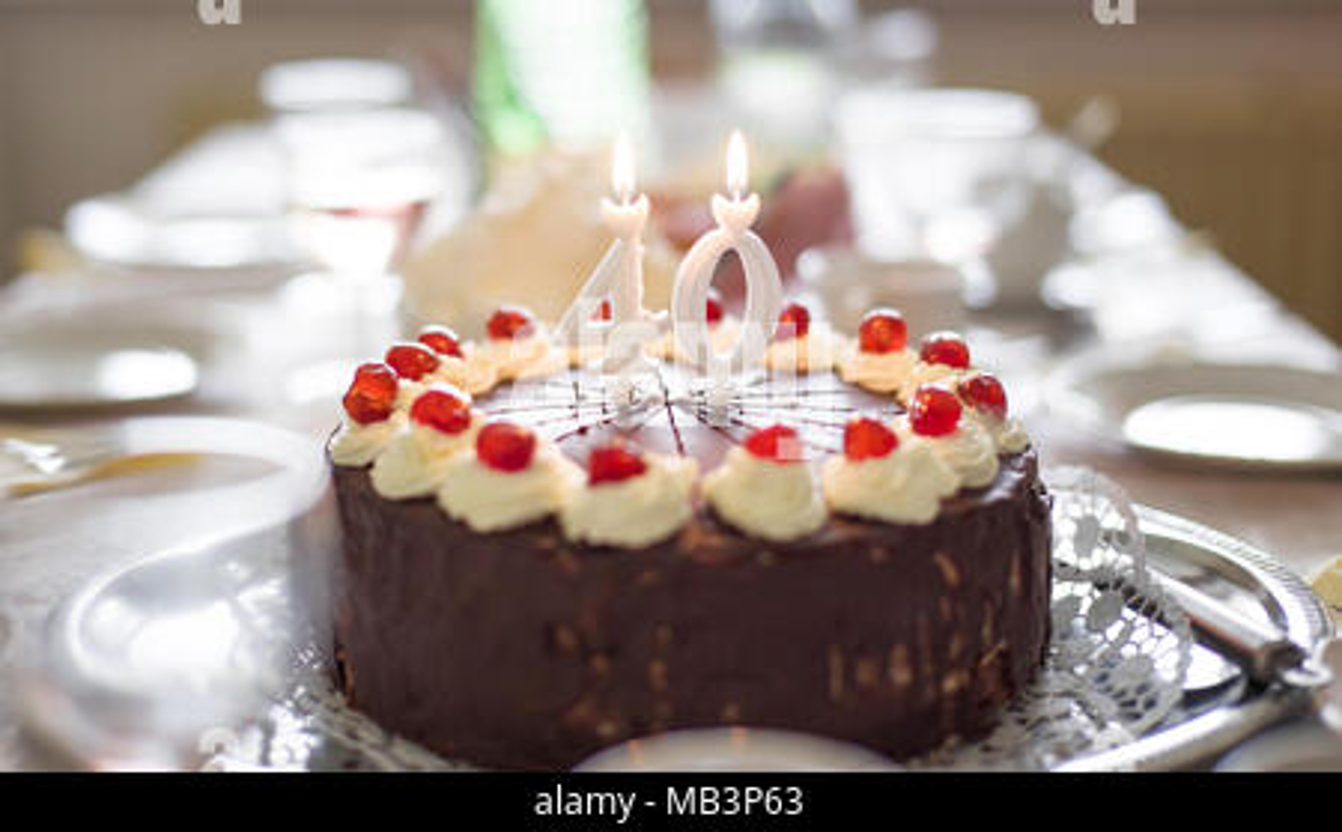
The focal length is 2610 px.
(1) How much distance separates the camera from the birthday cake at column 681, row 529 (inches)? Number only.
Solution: 33.1
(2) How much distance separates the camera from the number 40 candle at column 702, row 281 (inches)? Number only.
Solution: 37.5
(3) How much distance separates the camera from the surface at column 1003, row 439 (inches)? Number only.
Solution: 36.3
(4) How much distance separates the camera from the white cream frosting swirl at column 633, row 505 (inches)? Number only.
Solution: 32.9
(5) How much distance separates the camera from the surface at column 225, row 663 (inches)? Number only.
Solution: 36.5
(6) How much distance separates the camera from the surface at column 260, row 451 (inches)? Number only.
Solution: 45.1
